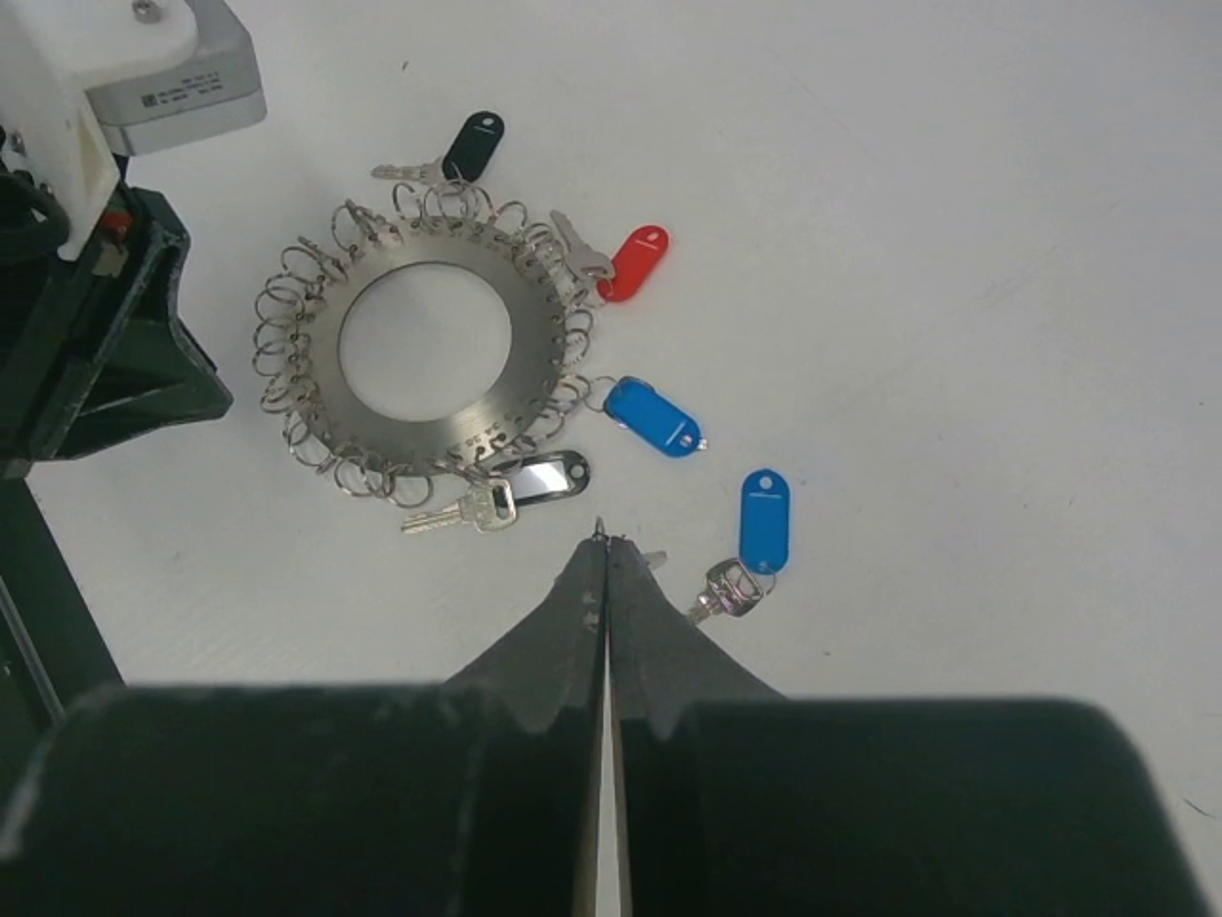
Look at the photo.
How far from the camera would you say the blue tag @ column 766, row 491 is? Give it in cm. Approx. 34.3 centimeters
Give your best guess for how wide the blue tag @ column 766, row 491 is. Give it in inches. Approx. 0.8 inches
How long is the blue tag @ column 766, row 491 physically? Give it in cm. Approx. 4.9 centimeters
